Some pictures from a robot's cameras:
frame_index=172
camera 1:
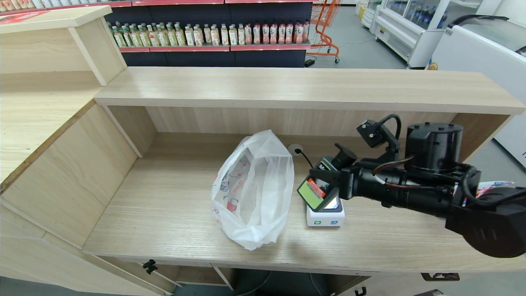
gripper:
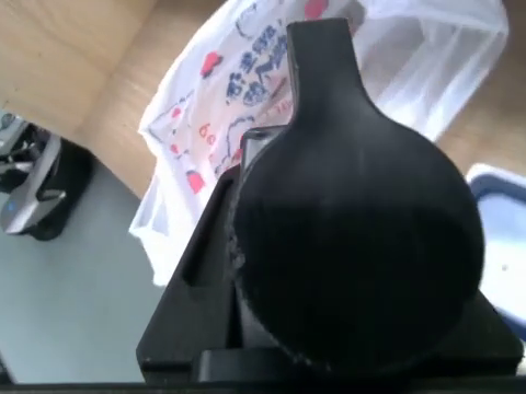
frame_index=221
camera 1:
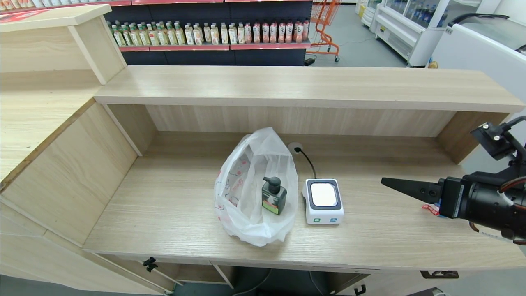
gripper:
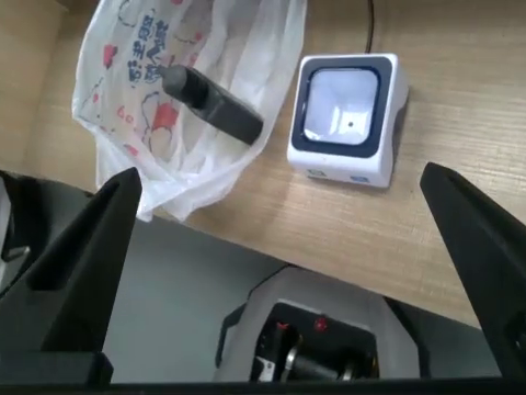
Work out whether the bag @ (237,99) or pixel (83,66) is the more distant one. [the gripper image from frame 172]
pixel (83,66)
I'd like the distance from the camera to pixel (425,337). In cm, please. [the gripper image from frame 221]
96.1 centimeters
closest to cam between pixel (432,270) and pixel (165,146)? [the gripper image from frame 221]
pixel (432,270)
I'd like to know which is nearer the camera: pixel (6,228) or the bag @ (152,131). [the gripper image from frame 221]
the bag @ (152,131)
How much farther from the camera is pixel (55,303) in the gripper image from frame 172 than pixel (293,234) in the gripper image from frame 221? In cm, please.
115.2 centimeters
